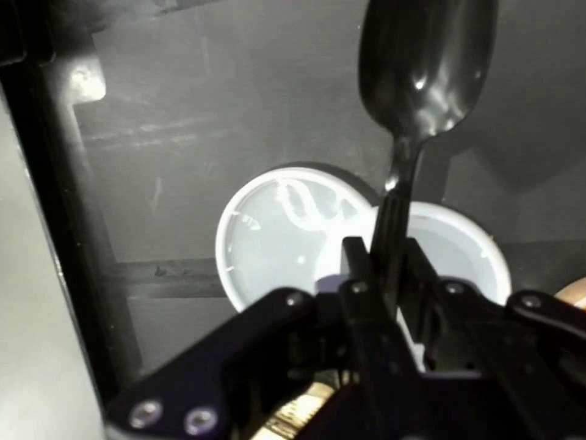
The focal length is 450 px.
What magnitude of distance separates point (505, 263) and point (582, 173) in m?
0.063

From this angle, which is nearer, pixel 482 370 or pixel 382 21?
pixel 482 370

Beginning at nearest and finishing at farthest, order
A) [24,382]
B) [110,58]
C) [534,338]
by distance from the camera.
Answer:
[534,338], [110,58], [24,382]

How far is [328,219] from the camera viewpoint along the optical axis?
0.279m

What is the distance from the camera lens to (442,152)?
0.252m

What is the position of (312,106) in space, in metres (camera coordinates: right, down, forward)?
(0.011, -0.068, 0.265)

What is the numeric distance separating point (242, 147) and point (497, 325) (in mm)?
213

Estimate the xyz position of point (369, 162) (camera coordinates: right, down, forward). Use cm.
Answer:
(4.6, -3.4, 26.6)

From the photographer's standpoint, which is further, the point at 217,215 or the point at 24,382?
the point at 24,382

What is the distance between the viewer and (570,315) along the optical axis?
0.370ft

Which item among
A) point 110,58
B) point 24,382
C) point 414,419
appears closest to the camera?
point 414,419

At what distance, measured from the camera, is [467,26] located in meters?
0.142

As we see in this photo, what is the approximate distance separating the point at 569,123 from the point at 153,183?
0.257 meters

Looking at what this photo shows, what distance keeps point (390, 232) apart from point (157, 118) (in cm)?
20.2

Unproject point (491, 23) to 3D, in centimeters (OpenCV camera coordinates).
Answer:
(6.5, -6.4, 14.6)

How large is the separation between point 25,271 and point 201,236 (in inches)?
6.58

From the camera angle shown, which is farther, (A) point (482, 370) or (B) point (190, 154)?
(B) point (190, 154)

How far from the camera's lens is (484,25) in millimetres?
144

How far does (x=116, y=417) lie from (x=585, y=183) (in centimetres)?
24.9

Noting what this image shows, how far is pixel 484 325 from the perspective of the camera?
10.2 cm

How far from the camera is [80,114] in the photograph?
31.5 centimetres

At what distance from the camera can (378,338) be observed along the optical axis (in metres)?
0.096

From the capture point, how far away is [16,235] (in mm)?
363
